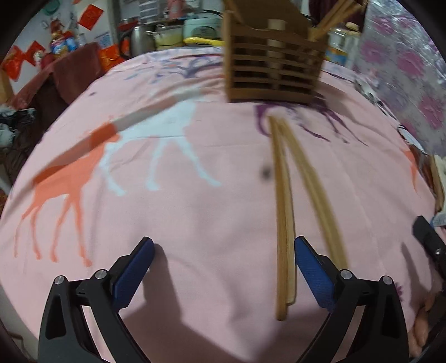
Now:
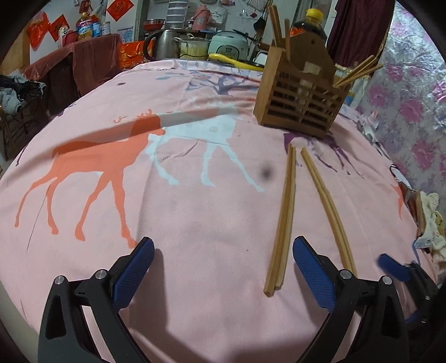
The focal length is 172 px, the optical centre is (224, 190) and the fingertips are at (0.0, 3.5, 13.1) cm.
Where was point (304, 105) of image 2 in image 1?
[276, 68]
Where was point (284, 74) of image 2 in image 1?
[240, 39]
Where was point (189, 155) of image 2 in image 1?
[138, 159]
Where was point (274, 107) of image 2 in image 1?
[241, 78]
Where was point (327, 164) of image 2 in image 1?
[315, 134]
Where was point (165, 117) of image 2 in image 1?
[120, 121]
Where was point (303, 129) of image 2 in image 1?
[282, 96]
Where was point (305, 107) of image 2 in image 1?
[279, 71]
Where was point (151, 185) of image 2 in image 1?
[101, 200]
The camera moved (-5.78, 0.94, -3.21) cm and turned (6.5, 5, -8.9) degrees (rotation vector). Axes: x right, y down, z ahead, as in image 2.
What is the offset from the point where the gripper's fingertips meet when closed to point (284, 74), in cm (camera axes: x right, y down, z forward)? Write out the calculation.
Match in image 1: (240, 39)
Lens distortion: too large to triangulate
Estimated depth: about 20.2 cm
Right of the camera: about 9.0 cm
Down from the camera: about -17.1 cm
From the fingertips = (right, down, depth) - fingertips = (9.0, -17.1, 20.2) - (0.0, 3.5, 13.1) = (9.0, -20.6, 7.1) cm
Between the fingers? no
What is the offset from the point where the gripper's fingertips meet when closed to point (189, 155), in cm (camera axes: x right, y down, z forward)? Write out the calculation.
Match in image 1: (138, 159)
Lens distortion: too large to triangulate
Estimated depth: about 18.7 cm
Right of the camera = (x - centre x) * depth / focal length = (189 - 224) * 18.7 / 172 = -3.8 cm
Down from the camera = (y - centre y) * depth / focal length = (155 - 190) * 18.7 / 172 = -3.8 cm
From the fingertips = (right, down, depth) - fingertips = (-3.8, -3.8, 18.7) - (0.0, 3.5, 13.1) = (-3.8, -7.3, 5.6) cm
Between the fingers? no
